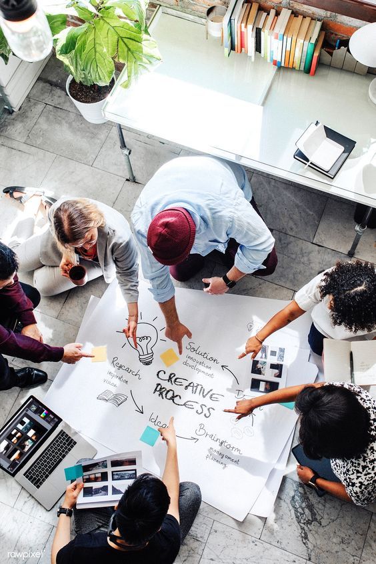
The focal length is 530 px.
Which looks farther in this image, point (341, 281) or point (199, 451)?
point (199, 451)

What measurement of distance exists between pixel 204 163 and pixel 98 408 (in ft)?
4.12

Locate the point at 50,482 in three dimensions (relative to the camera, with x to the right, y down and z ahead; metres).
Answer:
(-0.65, 0.94, 2.46)

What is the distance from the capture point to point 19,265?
9.23ft

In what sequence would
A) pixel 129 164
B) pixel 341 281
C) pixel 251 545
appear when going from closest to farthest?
pixel 341 281
pixel 251 545
pixel 129 164

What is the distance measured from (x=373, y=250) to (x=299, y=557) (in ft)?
5.09

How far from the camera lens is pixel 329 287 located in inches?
80.5

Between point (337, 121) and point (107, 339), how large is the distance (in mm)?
1508

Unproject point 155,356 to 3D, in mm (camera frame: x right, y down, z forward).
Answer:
(-160, 368, 2598)

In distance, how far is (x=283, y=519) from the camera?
2.41 meters

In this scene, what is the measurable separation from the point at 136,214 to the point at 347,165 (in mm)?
943

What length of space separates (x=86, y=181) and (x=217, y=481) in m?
1.82

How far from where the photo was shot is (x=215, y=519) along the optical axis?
242 centimetres

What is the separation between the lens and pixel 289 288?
2.77m

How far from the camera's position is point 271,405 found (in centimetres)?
245

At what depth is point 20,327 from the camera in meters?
2.62

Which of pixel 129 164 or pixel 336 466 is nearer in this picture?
pixel 336 466

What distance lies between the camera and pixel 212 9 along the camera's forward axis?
2.45 m

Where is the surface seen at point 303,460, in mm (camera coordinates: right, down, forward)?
(521, 803, 2365)

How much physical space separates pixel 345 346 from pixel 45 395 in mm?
1467

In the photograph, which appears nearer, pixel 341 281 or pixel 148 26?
pixel 341 281

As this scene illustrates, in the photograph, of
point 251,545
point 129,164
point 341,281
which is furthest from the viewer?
point 129,164

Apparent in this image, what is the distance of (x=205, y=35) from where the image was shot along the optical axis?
257cm
